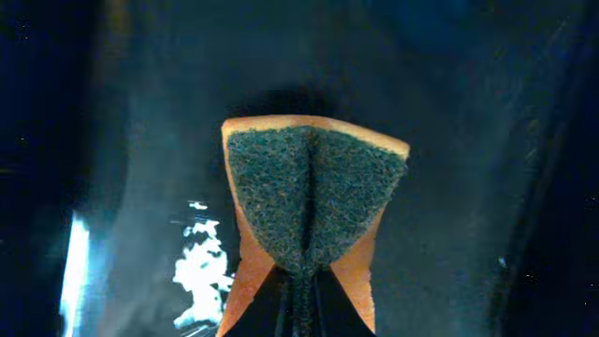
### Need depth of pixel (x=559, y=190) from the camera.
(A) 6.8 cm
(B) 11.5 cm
B

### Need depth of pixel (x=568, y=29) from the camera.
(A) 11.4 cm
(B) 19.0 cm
A

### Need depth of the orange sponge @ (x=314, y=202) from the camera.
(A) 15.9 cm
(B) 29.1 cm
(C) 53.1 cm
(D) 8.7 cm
D

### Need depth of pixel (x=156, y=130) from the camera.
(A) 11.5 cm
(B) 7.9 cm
A

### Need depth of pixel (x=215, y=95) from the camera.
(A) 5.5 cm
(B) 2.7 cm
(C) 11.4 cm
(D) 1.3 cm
C

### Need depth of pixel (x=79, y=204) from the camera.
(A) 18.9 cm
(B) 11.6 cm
B

